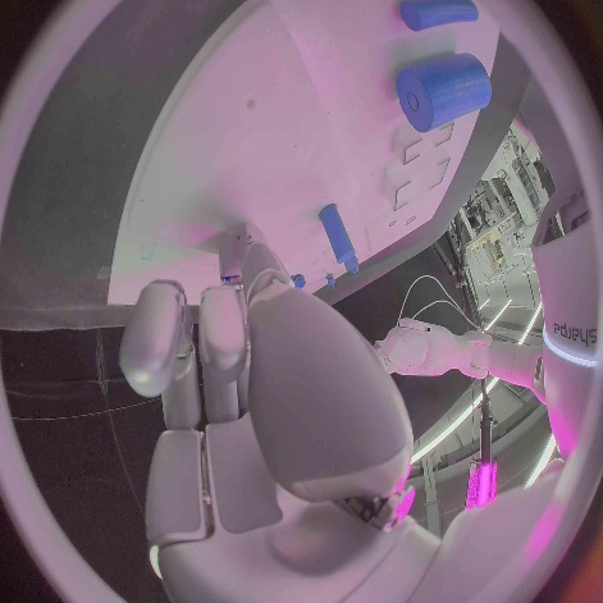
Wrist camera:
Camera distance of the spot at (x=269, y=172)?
around 10.1cm
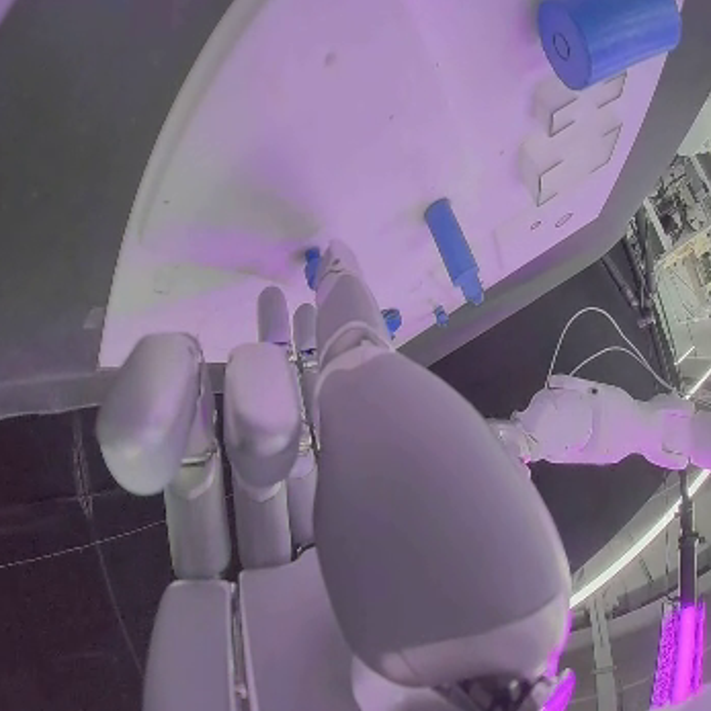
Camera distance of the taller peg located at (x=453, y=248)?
around 13.7cm
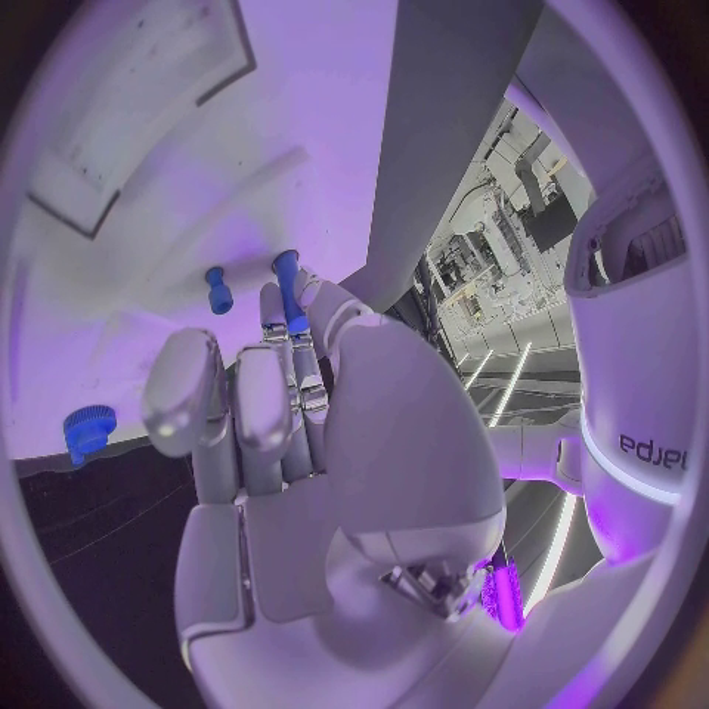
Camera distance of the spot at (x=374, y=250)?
around 22.6cm
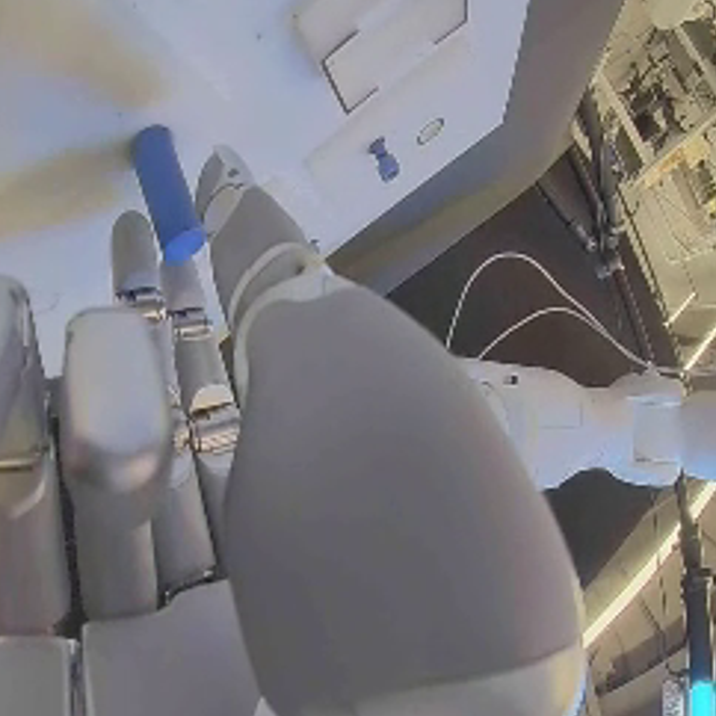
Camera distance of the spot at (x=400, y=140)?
around 25.5cm
